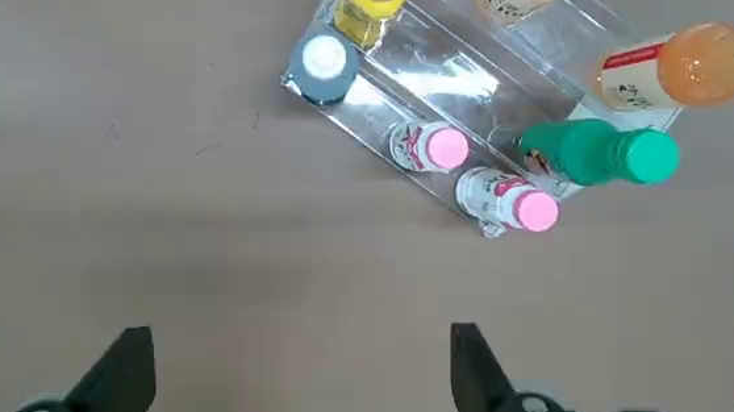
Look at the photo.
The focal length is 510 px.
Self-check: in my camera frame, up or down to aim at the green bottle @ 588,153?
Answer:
Up
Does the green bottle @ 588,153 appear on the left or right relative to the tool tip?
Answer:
Right
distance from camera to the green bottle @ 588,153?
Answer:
459 mm
